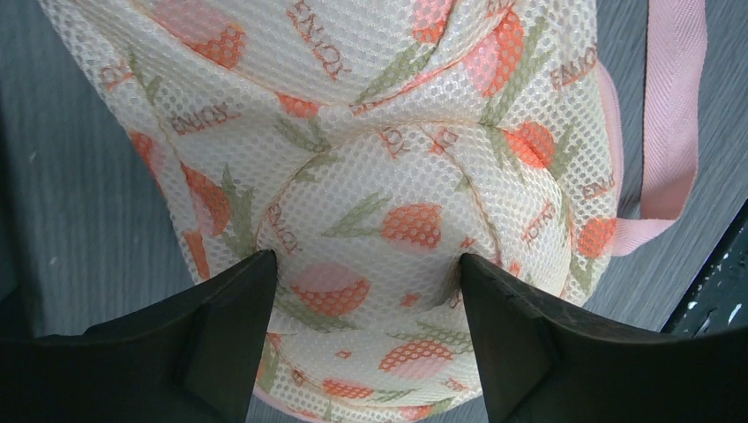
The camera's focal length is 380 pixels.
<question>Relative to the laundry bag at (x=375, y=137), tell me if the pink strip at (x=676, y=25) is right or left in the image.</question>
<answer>right</answer>
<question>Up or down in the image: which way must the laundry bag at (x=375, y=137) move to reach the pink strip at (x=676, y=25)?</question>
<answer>up</answer>
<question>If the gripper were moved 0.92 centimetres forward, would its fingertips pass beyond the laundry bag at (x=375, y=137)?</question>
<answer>Nope</answer>
